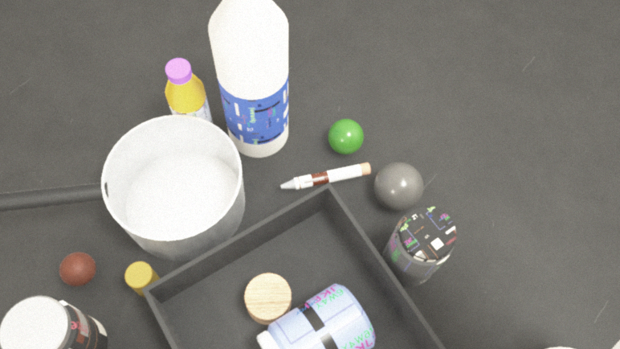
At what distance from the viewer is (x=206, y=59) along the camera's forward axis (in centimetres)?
87.2

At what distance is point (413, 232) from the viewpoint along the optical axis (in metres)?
0.629

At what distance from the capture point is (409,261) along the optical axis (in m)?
0.640

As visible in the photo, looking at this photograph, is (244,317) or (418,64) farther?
(418,64)

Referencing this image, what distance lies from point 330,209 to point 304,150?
0.110 m

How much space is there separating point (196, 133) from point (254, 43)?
0.213m

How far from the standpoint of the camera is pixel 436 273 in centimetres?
74.1

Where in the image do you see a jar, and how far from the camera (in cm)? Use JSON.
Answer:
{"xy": [52, 337], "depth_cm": 55.9}

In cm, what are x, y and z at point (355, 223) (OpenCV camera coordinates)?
(5.6, 6.1, 68.7)

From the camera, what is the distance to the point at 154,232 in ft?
2.450

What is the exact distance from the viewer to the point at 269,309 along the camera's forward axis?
672 millimetres

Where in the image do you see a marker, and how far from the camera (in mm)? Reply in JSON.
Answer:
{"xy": [327, 177], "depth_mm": 777}

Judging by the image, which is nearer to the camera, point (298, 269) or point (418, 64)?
point (298, 269)

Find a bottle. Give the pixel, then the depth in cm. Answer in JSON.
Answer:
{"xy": [185, 91], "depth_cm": 69.1}

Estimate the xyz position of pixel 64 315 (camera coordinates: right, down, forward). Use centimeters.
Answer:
(-25.0, 14.4, 56.9)

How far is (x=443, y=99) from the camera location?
85.7cm

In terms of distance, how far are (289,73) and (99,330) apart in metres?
0.455

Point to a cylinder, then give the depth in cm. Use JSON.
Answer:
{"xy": [140, 276], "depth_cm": 67.0}

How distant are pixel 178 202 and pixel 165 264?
0.288 ft

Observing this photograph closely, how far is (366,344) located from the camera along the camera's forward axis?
2.080ft
